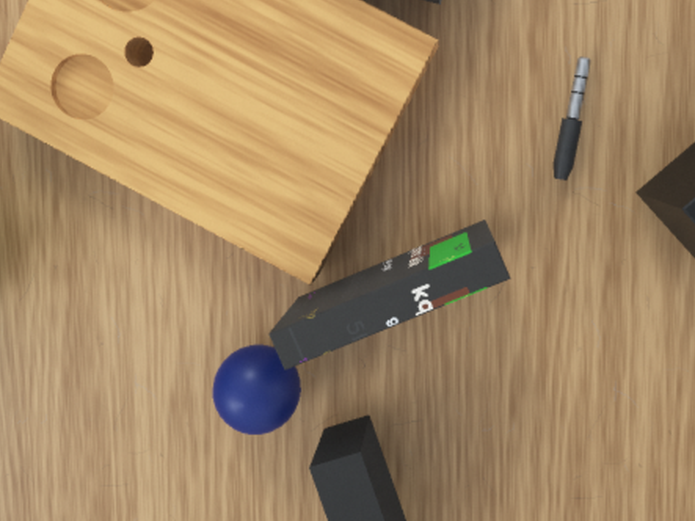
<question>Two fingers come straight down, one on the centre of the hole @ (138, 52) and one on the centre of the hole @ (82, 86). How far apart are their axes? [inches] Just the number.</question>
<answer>1.3</answer>
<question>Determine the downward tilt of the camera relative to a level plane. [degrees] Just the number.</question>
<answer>78</answer>
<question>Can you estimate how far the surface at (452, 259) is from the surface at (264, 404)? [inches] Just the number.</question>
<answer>4.6</answer>
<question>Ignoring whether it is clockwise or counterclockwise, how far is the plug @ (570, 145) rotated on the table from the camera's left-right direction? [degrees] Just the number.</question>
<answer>80</answer>
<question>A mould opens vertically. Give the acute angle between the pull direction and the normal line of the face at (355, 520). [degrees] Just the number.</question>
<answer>0</answer>
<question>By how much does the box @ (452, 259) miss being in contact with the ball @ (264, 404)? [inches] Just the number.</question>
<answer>0.5</answer>
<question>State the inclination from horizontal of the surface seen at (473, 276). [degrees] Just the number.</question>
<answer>0</answer>
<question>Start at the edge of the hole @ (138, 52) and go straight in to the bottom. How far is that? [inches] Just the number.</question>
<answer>0.8</answer>
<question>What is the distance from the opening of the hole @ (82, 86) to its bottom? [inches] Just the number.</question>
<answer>0.2</answer>
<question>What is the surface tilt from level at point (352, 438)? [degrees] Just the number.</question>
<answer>90</answer>
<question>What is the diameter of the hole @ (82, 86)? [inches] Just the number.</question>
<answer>1.2</answer>
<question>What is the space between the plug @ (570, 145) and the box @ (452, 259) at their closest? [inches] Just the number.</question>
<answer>1.5</answer>
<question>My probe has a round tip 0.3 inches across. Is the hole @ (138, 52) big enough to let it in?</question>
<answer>Yes</answer>
